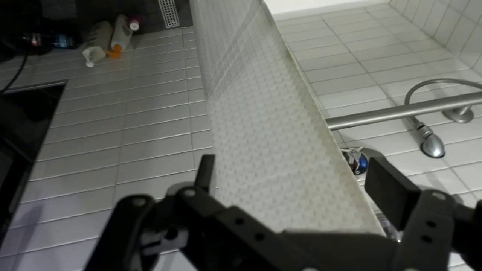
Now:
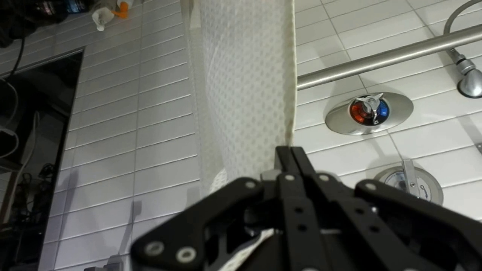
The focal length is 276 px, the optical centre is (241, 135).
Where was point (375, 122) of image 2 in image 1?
[357, 172]
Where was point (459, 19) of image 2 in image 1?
[414, 95]
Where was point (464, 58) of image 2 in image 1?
[423, 125]
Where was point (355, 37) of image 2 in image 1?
[332, 100]
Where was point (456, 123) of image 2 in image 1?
[424, 178]
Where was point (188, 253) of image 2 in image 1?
on the gripper
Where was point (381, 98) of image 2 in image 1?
[360, 151]
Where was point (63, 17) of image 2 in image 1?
[48, 50]
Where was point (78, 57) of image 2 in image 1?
[53, 90]
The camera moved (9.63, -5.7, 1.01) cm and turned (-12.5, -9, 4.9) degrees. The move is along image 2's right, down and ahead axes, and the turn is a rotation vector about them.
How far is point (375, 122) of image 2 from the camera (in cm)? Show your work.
Match in image 1: (357, 172)
Lens distortion: small
Without the rotation = (357, 172) rotated by (12.5, 9, -4.9) degrees = (412, 99)
Shift in x = 412 - 375 = 37 px
Pixels from centre = 412 - 241 = 171 px
Depth = (focal length × move right - pixels from centre × move ahead) / shift = (276 × 9.63 - 171 × 1.01) / 37 = (2657.88 - 172.71) / 37 = 2485.17 / 37 = 67.2 cm
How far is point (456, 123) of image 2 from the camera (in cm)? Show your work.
Match in image 1: (424, 178)
Lens distortion: small
Without the rotation = (424, 178) rotated by (12.5, 9, -4.9) degrees = (494, 99)
Shift in x = 494 - 456 = 38 px
Pixels from centre = 494 - 241 = 253 px
Depth = (focal length × move right - pixels from centre × move ahead) / shift = (276 × 9.63 - 253 × 1.01) / 38 = (2657.88 - 255.53) / 38 = 2402.35 / 38 = 63.2 cm
